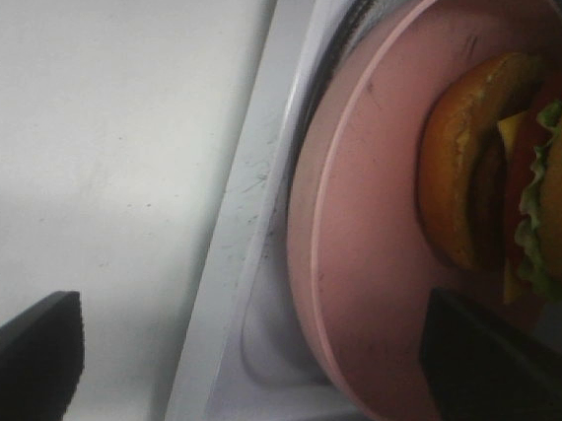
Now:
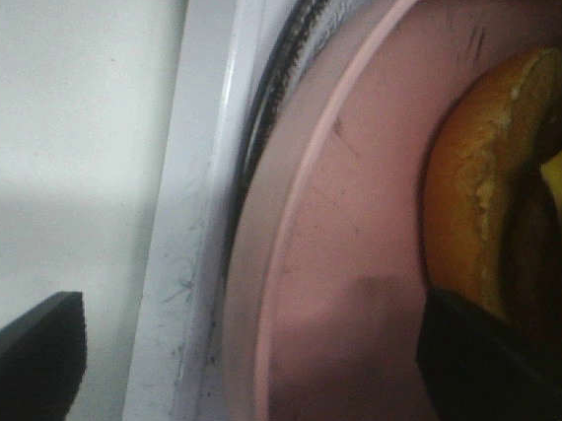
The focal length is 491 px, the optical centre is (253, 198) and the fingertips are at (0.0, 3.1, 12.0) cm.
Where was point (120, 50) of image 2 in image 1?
[226, 26]
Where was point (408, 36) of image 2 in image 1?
[422, 34]
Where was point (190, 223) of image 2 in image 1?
[269, 139]
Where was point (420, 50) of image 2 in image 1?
[429, 45]
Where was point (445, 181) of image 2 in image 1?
[436, 132]
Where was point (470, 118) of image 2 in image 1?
[458, 92]
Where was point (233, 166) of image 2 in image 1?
[302, 102]
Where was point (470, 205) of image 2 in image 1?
[451, 147]
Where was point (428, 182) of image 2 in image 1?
[426, 135]
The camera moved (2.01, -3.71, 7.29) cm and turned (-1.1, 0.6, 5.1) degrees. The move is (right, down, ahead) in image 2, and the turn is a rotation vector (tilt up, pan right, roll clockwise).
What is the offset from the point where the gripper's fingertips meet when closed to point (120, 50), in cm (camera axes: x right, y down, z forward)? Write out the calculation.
Same point in image 1: (226, 26)
Lens distortion: small
Without the rotation = (226, 26) rotated by (1.1, -0.6, -5.1) degrees = (205, 19)
Disparity in x = 205 - 120 = 85 px
Pixels from centre = 205 - 253 = -48 px
Depth = (focal length · move right - pixels from centre · move ahead) / disparity = (491 · 2.01 - (-48) · 7.29) / 85 = (986.91 - (-349.92)) / 85 = 1336.83 / 85 = 15.7 cm
Right of the camera = (x - centre x) · depth / focal length = (120 - 253) · 15.7 / 491 = -4.3 cm
Down from the camera = (y - centre y) · depth / focal length = (50 - 198) · 15.7 / 491 = -4.7 cm
From the fingertips = (right, down, depth) - fingertips = (-4.3, -4.7, 15.7) - (0.0, 3.1, 12.0) = (-4.3, -7.8, 3.7) cm
If I closed now, would that point be between the fingertips? no
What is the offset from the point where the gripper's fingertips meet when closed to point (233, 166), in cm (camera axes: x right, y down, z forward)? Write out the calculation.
Same point in image 1: (302, 102)
Lens distortion: small
Without the rotation = (302, 102) rotated by (1.1, -0.6, -5.1) degrees = (288, 89)
Disparity in y = 89 - 166 = -77 px
Pixels from centre = 89 - 198 = -109 px
Depth = (focal length · move down - pixels from centre · move ahead) / disparity = (491 · (-3.71) - (-109) · 7.29) / (-77) = (-1821.61 - (-794.61)) / (-77) = -1027 / (-77) = 13.3 cm
Right of the camera = (x - centre x) · depth / focal length = (233 - 253) · 13.3 / 491 = -0.5 cm
Down from the camera = (y - centre y) · depth / focal length = (166 - 198) · 13.3 / 491 = -0.9 cm
From the fingertips = (right, down, depth) - fingertips = (-0.5, -0.9, 13.3) - (0.0, 3.1, 12.0) = (-0.5, -4.0, 1.3) cm
If I closed now, would that point be between the fingertips? no
